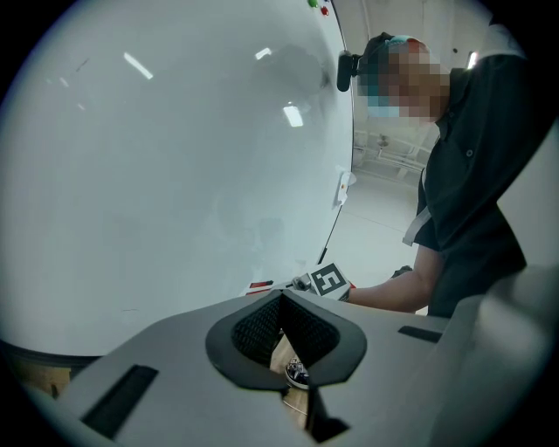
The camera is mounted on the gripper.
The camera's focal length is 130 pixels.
Q1. How far is the point at (x=246, y=142) from where the picture was taken in mm? No need to be exact.
A1. 123

Q2. How far from the camera would you say the whiteboard near (x=175, y=158) is in mm? No need to be exact.
A2. 77

Q3. From where the camera stands, is the point at (x=199, y=252) or the point at (x=227, y=273) closer?
A3. point at (x=199, y=252)

Q4. Depth ordering question: the point at (x=341, y=220) in front of the point at (x=264, y=127) relative to the camera? True or false?
A4. False.

Q5. how far the point at (x=326, y=227) from the whiteboard near (x=175, y=158)
Give it in mm. No need to be exact.
A5. 663

Q6. what depth is the point at (x=326, y=227) at
Give it in mm. No need to be exact.
A6. 656

